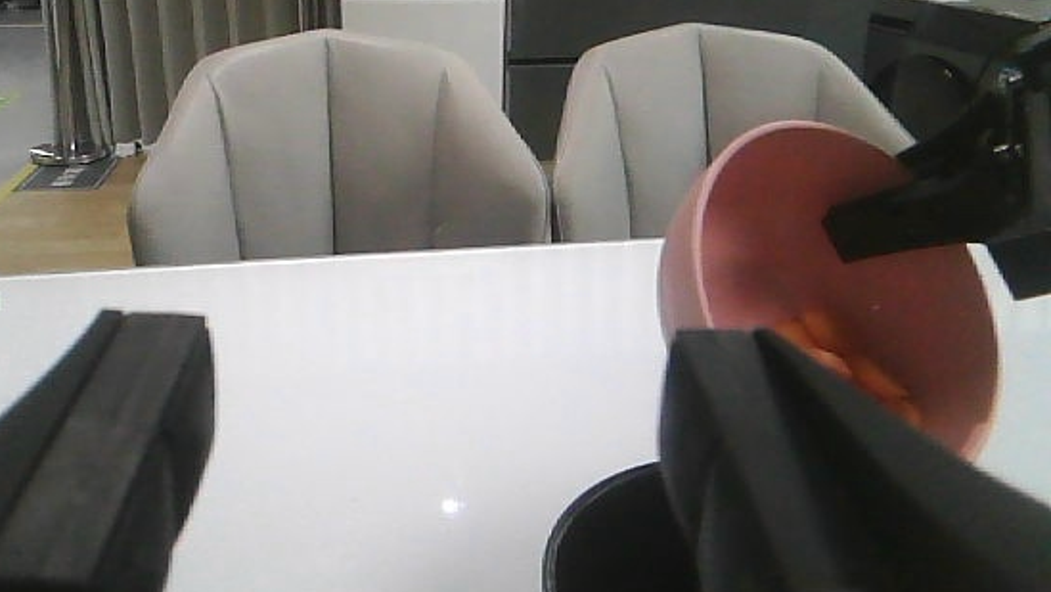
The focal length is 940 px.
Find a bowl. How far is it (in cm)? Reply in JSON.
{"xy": [751, 261], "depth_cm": 37.7}
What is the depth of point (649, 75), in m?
1.24
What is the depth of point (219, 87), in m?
1.13
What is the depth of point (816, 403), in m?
0.09
